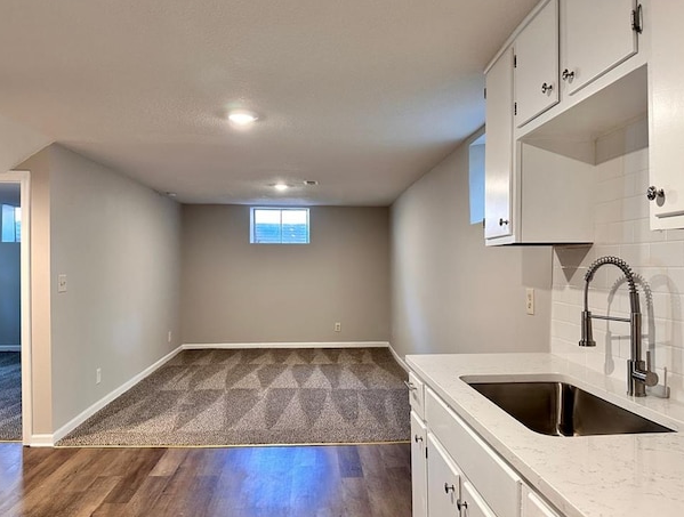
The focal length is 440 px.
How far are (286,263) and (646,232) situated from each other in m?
5.57

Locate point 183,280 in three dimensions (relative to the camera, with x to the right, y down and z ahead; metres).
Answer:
(-2.36, 0.32, 6.54)

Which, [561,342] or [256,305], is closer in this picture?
[561,342]

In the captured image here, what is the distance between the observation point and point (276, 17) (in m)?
1.58

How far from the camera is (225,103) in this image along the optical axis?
2.42 meters

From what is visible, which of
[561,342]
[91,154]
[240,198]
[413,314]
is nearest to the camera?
[561,342]

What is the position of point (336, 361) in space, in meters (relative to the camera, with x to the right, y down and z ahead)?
(-0.08, 1.37, 5.84)

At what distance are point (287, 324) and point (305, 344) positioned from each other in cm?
41

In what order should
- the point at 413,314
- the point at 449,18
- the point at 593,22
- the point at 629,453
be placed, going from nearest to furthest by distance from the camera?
the point at 629,453
the point at 593,22
the point at 449,18
the point at 413,314

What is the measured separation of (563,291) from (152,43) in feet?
6.63

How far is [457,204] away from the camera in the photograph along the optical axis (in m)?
3.35

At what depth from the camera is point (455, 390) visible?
4.89 feet

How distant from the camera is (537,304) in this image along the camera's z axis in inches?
85.0

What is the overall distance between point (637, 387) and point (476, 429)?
567 millimetres

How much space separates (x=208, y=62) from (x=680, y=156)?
176 cm

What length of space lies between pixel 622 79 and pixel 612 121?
422mm

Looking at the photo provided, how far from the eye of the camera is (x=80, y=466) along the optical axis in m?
2.84

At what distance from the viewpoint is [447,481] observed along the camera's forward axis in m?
1.45

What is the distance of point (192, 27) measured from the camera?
5.42ft

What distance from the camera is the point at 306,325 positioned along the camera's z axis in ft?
22.0

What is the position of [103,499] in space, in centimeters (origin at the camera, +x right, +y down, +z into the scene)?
(-134, 135, 245)

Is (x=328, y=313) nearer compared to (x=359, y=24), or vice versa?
(x=359, y=24)

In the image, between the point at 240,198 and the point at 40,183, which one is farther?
the point at 240,198
